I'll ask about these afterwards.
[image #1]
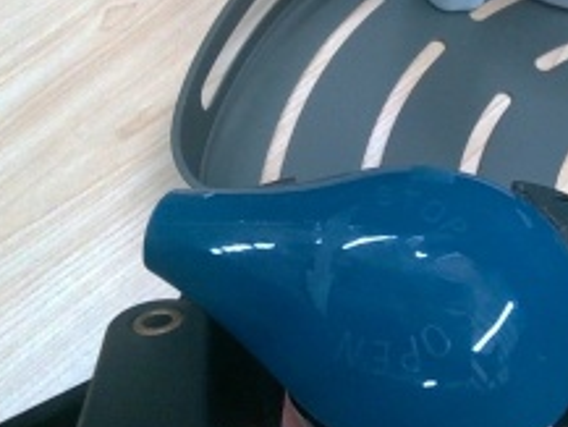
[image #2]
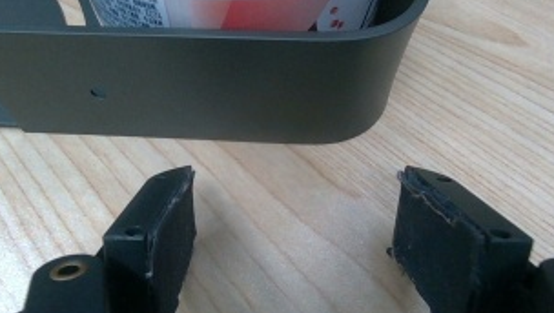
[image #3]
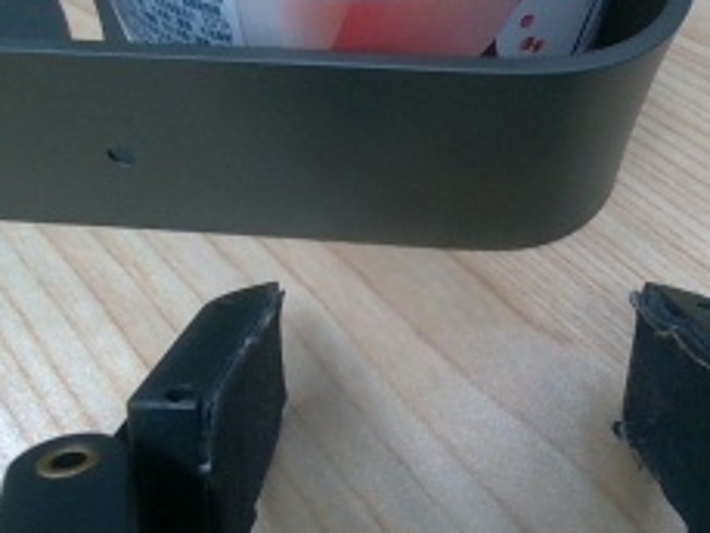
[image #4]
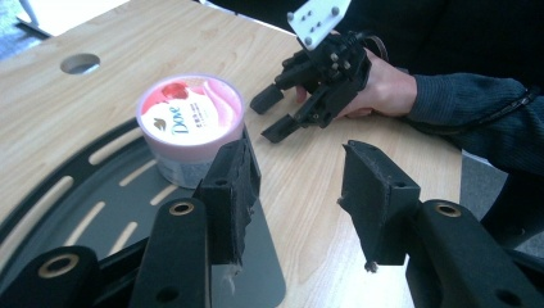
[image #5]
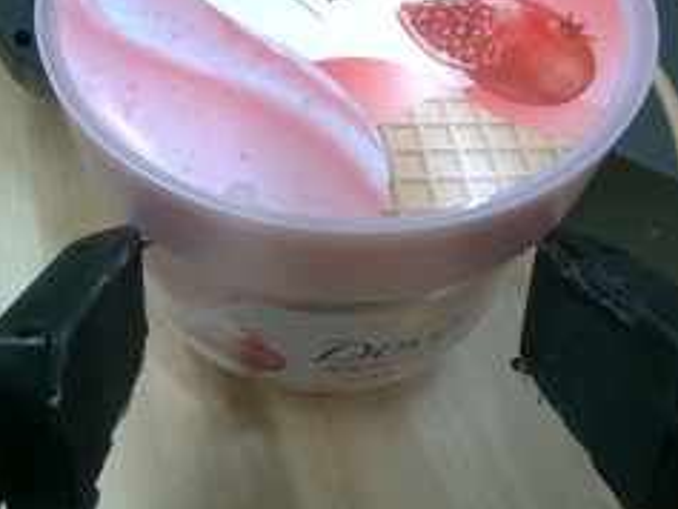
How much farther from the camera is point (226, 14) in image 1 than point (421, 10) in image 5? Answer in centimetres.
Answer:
14.5
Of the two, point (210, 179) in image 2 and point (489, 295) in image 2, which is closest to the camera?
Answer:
point (489, 295) in image 2
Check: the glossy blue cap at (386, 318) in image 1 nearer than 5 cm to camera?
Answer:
No.
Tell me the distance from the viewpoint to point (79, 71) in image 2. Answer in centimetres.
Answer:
10.2
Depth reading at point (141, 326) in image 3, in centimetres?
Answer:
11.8
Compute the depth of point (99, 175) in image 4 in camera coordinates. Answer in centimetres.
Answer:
27.9
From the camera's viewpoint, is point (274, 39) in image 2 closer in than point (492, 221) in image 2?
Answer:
No.
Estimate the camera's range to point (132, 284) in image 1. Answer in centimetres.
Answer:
23.0
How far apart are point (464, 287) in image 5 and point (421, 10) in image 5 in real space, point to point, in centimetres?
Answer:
3.7
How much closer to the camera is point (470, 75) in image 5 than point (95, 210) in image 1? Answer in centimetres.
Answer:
16.6
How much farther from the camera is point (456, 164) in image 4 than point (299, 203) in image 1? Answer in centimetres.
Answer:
25.9
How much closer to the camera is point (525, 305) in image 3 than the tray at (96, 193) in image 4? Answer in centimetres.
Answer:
15.3
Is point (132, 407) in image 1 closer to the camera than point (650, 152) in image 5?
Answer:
Yes.
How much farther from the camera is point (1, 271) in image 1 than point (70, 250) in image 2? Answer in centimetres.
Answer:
13.5
